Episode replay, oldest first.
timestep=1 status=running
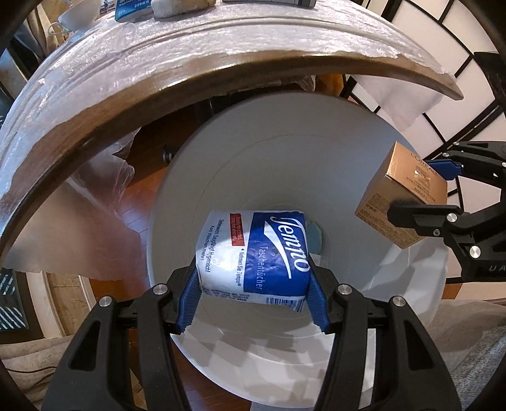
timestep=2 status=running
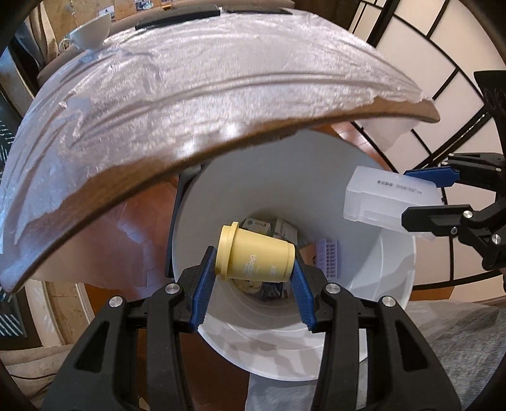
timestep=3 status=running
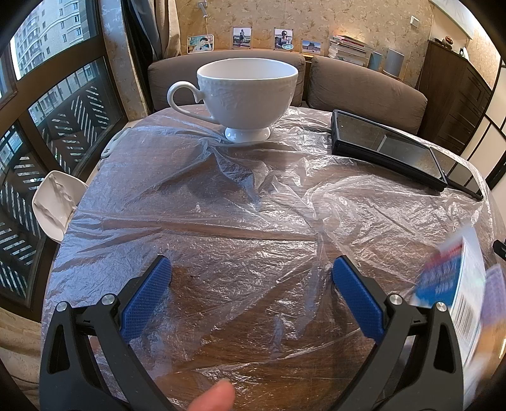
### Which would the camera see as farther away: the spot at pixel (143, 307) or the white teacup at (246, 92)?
white teacup at (246, 92)

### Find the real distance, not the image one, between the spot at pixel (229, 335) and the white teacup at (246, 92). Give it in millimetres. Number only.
149

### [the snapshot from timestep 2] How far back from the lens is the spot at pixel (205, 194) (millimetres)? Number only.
188

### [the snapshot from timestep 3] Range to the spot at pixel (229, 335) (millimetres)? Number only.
87

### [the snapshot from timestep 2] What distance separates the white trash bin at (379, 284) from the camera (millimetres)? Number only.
203

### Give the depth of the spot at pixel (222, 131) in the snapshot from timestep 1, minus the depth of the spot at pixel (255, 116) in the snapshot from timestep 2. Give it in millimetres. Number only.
20

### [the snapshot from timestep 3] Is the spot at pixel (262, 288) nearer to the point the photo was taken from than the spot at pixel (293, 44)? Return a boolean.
True

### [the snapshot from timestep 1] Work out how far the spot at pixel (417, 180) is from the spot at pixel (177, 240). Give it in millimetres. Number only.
161

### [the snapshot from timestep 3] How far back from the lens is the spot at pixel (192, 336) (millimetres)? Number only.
85

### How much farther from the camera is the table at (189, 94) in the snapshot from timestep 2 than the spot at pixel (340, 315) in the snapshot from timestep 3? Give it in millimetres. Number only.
31

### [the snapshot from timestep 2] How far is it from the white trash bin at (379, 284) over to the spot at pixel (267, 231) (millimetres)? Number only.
197

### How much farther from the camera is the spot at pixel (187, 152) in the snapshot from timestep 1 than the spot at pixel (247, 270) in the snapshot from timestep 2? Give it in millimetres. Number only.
35

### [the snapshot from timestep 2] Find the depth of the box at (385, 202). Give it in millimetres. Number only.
109

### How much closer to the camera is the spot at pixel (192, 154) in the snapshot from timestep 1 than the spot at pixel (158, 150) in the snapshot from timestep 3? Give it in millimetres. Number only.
40

